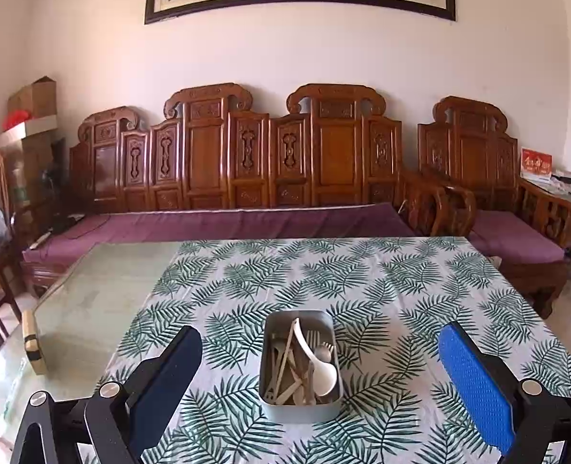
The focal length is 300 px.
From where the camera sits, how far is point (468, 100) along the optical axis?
132.8 cm

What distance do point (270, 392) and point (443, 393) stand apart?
283mm

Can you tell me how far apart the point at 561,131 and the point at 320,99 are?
5.615ft

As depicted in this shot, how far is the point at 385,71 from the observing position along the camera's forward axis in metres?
1.355

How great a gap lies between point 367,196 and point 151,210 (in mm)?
1215

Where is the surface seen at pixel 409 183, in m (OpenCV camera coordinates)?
(0.569, -0.233, 1.274)

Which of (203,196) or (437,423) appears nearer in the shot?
(437,423)

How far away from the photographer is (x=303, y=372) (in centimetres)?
45.0

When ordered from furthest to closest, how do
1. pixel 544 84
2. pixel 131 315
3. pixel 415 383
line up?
pixel 544 84, pixel 131 315, pixel 415 383

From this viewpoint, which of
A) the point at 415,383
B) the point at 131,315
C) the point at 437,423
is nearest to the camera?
the point at 437,423

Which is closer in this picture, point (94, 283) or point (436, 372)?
point (436, 372)

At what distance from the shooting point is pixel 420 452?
0.965 ft

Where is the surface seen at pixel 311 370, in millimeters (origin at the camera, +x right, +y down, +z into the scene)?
(39, 228, 450)

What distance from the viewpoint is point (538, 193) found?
1162 mm

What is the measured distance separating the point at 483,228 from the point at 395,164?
1.868 ft

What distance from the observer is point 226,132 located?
1.488 metres

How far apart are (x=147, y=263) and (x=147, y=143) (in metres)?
1.011

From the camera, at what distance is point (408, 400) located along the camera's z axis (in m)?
0.381

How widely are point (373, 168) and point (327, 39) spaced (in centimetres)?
75.5

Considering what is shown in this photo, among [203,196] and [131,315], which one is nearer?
[131,315]

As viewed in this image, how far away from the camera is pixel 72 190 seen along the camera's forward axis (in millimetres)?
1609

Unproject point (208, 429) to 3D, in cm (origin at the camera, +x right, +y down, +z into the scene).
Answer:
(-12.4, 29.1, 36.0)

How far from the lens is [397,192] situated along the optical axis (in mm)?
1462
